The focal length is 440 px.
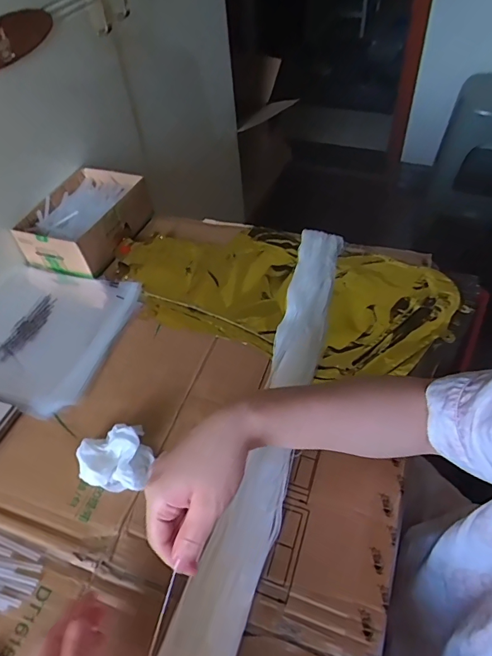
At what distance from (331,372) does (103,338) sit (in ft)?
0.978

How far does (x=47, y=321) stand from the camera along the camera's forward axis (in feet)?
2.027

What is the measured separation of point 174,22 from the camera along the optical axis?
1.282 meters

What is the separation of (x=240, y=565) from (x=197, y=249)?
1.537ft

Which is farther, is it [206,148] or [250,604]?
[206,148]

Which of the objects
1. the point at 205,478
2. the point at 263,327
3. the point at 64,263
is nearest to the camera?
the point at 205,478

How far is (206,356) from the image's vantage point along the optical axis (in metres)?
0.558

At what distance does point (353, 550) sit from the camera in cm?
41.2

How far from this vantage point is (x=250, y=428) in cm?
32.3

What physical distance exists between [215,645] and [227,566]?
5.9 cm

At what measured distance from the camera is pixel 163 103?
161.7cm

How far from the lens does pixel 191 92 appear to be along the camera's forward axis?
1.534m

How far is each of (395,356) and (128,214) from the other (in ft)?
1.521

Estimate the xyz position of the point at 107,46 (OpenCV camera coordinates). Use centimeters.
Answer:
(-24.1, -49.2, 77.6)

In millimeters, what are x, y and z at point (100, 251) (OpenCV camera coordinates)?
(-216, -114, 661)

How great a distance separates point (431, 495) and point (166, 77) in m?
1.490

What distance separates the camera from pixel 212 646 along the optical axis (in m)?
0.365

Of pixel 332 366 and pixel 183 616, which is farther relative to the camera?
pixel 332 366

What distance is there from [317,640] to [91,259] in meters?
0.538

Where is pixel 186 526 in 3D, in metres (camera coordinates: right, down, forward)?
(-0.041, 0.135, 0.302)

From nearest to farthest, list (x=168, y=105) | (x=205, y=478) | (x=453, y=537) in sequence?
(x=205, y=478) < (x=453, y=537) < (x=168, y=105)

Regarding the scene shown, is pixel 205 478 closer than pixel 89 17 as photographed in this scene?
Yes

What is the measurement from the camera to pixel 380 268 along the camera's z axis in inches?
25.84
